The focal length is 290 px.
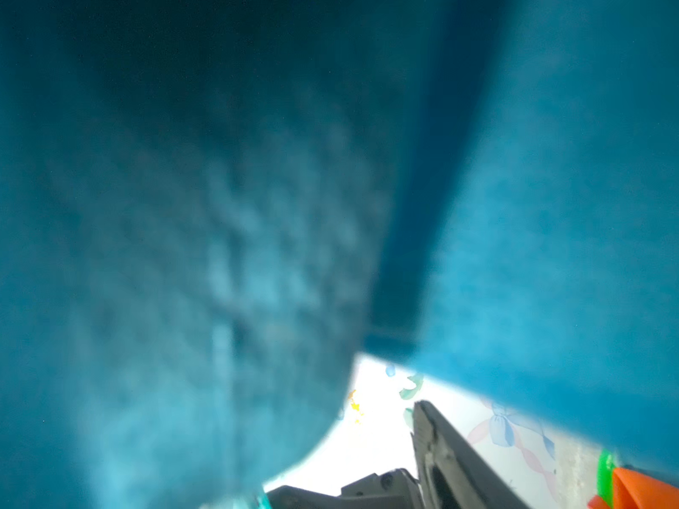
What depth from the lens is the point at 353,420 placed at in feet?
2.351

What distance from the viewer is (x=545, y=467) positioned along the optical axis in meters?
0.661

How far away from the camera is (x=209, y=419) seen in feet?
0.231

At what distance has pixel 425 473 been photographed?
8.6 cm

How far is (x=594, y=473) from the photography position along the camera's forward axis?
512mm

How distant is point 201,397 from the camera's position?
6.9cm

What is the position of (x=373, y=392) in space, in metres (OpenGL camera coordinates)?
(0.082, -0.330, -0.736)

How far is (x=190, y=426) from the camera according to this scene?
0.224 feet

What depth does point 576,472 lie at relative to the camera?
1.804 feet

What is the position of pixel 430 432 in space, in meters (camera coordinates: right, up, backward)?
(0.025, -0.046, -0.081)

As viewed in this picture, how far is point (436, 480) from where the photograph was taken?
0.083m
